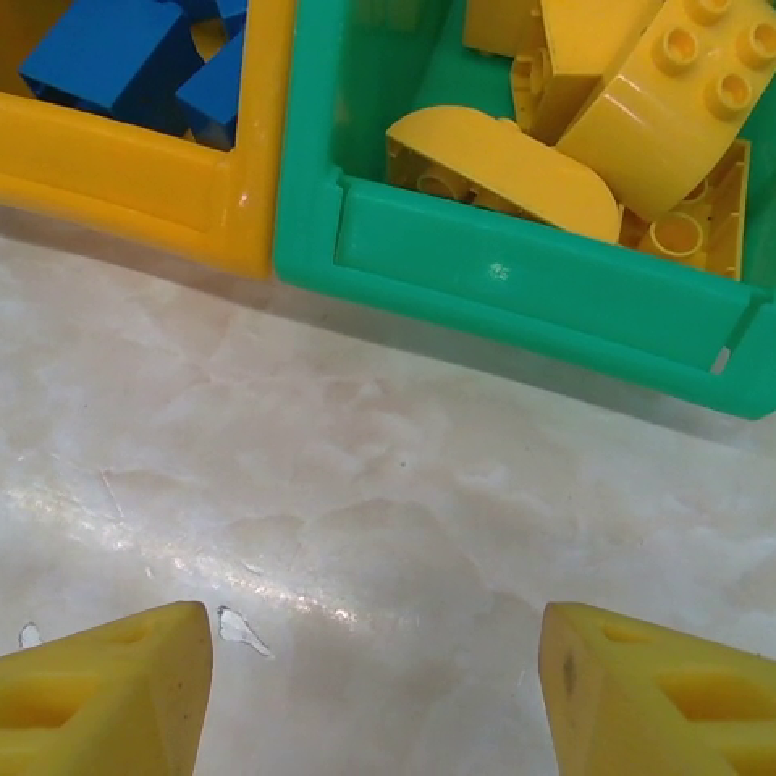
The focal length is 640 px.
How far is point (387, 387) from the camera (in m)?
0.177
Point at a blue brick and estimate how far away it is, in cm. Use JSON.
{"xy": [207, 97], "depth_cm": 17.0}
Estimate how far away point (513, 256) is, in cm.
14.0
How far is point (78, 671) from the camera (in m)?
0.070
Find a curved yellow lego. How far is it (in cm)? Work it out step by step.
Pixel: (453, 152)
Endpoints: (388, 134), (611, 194)
Span in the image = √((611 - 388)² + (194 - 134)²) = 231 px
Actual span ≈ 5.7 cm
Depth = focal length · actual span / span in the image = 640 · 5.7 / 231 = 15.8 cm
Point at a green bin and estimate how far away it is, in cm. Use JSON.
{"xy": [718, 343], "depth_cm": 13.7}
